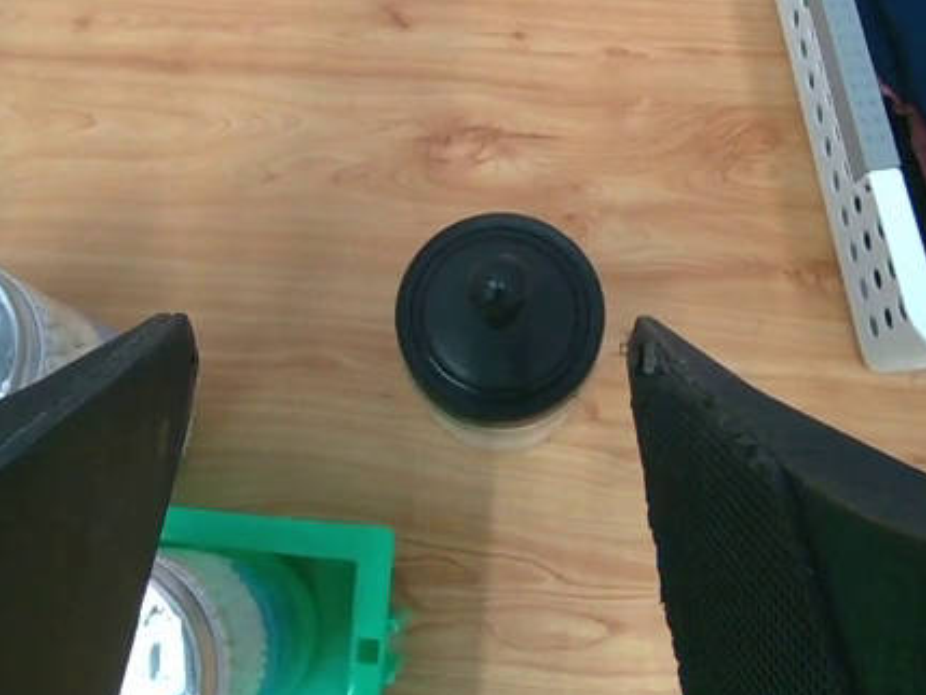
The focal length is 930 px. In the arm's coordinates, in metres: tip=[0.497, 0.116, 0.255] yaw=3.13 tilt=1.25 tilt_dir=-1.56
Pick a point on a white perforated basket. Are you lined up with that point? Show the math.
White perforated basket: pixel (855, 134)
Going straight down, the gripper lands at: (463, 487)
Gap right in the image ≈ 0.138 m
Gap up in the image ≈ 0.105 m
Image right, in the arm's axes = (cos(yaw), sin(yaw)) = (cos(3.13), sin(3.13)) = (-1.000, 0.012)
Image up, in the arm's axes = (-sin(yaw), cos(yaw)) = (-0.012, -1.000)
Move = gap right · image right + gap up · image up = 0.138 · (-1.000, 0.012) + 0.105 · (-0.012, -1.000) = (-0.139, -0.103) m
Goal = tip + move = (0.497, 0.116) + (-0.139, -0.103) = (0.358, 0.013) m
Length of the move = √((-0.139)² + (-0.103)²) = 0.173 m
Lined up (within 0.02 m)? 0.173 ≥ 0.02, so no
